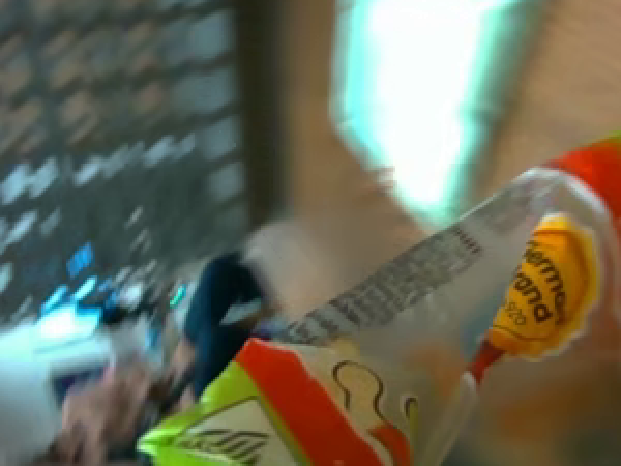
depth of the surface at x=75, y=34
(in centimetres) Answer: 41.5
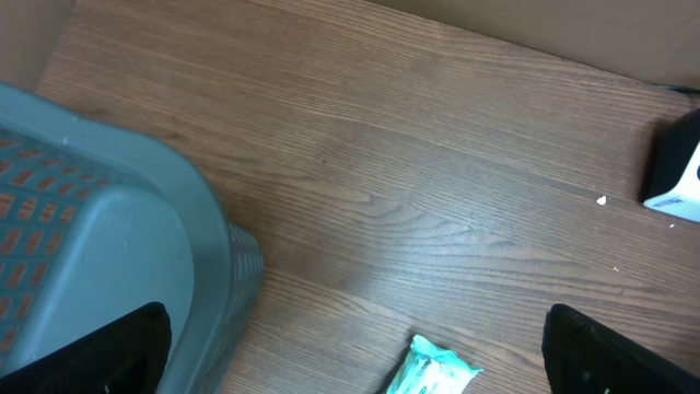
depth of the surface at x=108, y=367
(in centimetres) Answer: 7.2
